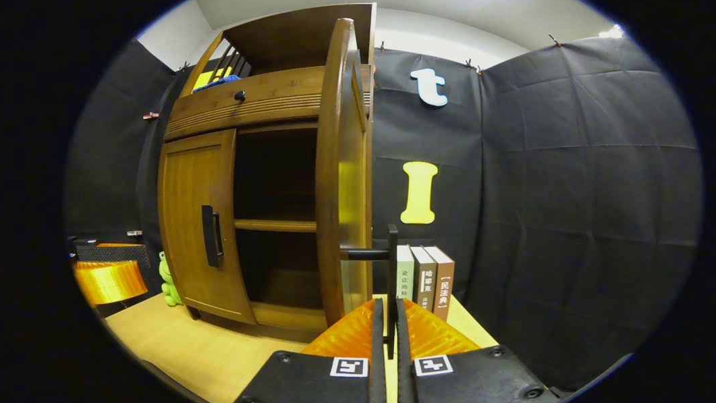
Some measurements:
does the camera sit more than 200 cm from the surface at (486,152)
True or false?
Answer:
false
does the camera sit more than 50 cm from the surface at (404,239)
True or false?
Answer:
true
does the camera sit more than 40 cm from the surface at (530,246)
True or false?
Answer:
true
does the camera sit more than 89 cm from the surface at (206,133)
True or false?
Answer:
false
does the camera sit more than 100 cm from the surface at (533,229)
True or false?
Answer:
false
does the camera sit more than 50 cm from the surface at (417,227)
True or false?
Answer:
true
